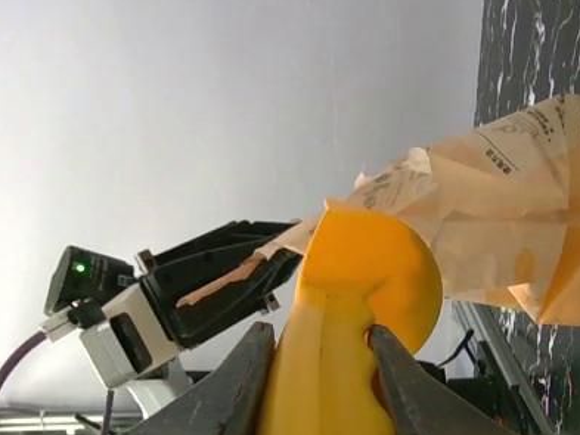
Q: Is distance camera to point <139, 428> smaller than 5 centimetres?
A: No
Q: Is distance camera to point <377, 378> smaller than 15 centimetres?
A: Yes
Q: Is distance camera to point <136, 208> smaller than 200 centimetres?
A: Yes
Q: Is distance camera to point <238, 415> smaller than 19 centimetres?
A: Yes
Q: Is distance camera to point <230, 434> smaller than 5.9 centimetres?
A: No
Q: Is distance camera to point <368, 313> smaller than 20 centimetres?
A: Yes
